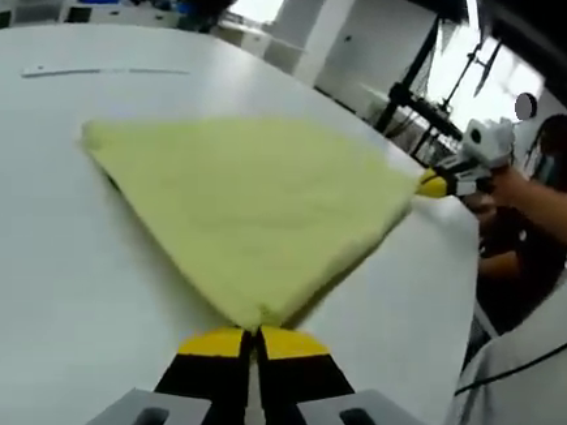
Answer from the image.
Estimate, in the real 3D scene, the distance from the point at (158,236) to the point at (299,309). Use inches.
3.8
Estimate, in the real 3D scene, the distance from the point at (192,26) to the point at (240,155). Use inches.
90.5
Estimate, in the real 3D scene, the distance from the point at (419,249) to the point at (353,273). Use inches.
5.1
